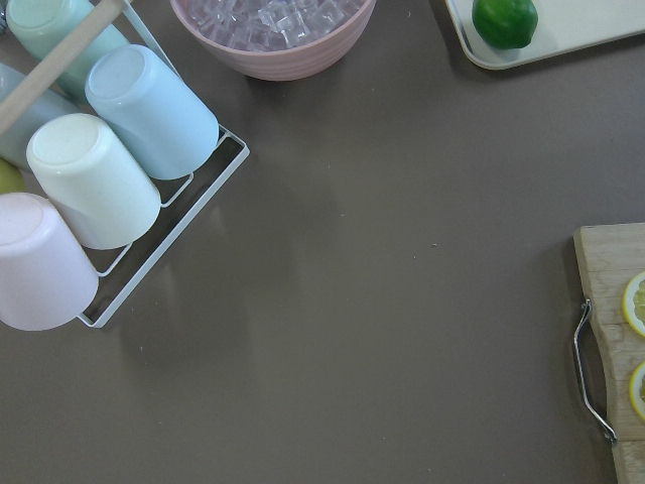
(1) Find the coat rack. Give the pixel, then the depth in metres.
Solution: There isn't a coat rack in this view.
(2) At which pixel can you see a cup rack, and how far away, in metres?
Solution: x=195, y=237, 0.450 m
